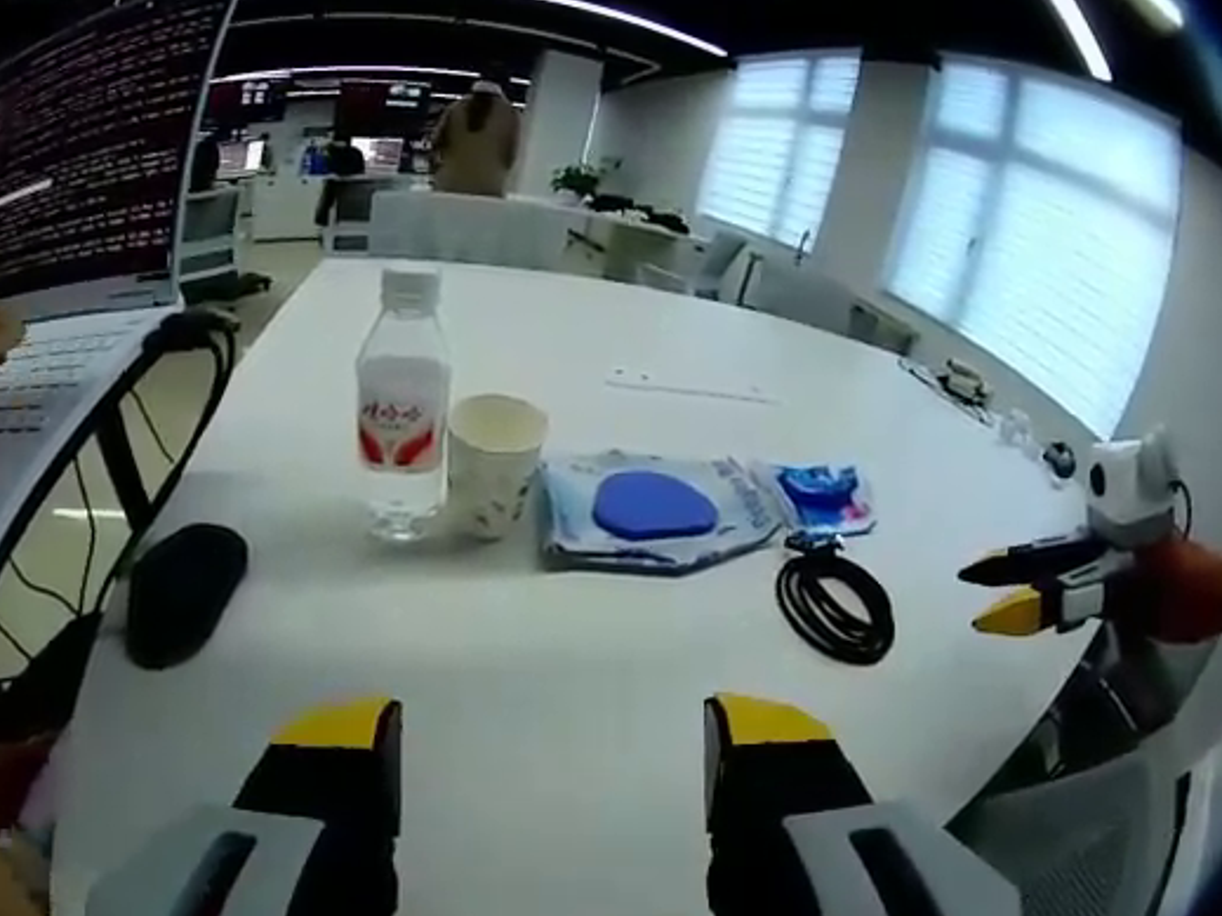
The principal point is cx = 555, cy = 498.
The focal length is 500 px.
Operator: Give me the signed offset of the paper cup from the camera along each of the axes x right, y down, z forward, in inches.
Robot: -1.4, -0.5, 11.4
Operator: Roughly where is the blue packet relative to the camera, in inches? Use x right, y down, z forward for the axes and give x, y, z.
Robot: 10.1, 0.3, 17.2
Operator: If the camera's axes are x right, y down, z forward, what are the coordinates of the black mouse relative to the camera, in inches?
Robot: -8.2, 2.3, 8.6
